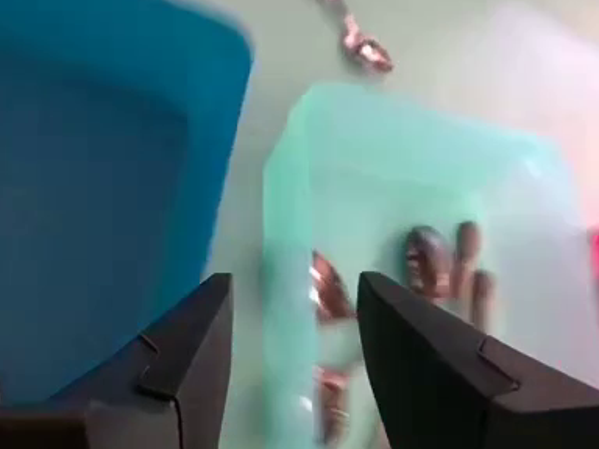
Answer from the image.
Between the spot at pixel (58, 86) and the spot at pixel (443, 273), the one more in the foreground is the spot at pixel (58, 86).
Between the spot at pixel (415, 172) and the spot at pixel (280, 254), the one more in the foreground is the spot at pixel (280, 254).
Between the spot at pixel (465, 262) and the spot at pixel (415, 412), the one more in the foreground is the spot at pixel (415, 412).
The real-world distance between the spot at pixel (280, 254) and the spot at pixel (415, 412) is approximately 183 millimeters.
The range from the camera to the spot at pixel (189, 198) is 260 millimeters.
